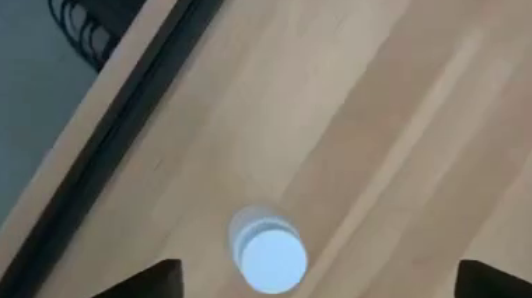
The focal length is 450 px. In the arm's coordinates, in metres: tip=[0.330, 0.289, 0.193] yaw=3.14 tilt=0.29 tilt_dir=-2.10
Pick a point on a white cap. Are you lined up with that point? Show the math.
White cap: pixel (266, 242)
Spot straight below the gripper: (253, 203)
Error right in the picture ~ 0.001 m
Error up in the picture ~ -0.014 m
Picture right, in the arm's axes = (cos(yaw), sin(yaw)) = (cos(3.14), sin(3.14)) = (-1.000, 0.002)
Picture up, in the arm's axes = (-sin(yaw), cos(yaw)) = (-0.002, -1.000)
Move = error right * picture right + error up * picture up = 0.001 * (-1.000, 0.002) + (-0.014) * (-0.002, -1.000) = (-0.001, 0.014) m
New position = tip + move = (0.330, 0.289) + (-0.001, 0.014) = (0.329, 0.303) m
Distance to move = sqrt((-0.001)**2 + 0.014**2) = 0.014 m
Lined up (within 0.02 m)? 0.014 < 0.02, so yes
